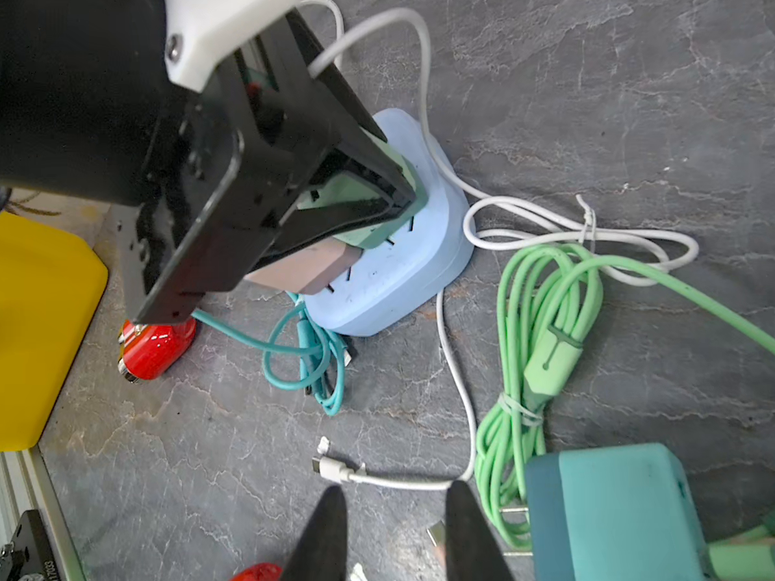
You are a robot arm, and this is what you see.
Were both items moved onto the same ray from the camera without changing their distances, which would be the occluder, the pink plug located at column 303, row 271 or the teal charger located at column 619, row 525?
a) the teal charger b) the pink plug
a
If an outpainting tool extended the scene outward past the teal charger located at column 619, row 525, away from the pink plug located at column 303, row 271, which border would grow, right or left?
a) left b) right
b
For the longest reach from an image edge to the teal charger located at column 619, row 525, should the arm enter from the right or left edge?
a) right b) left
b
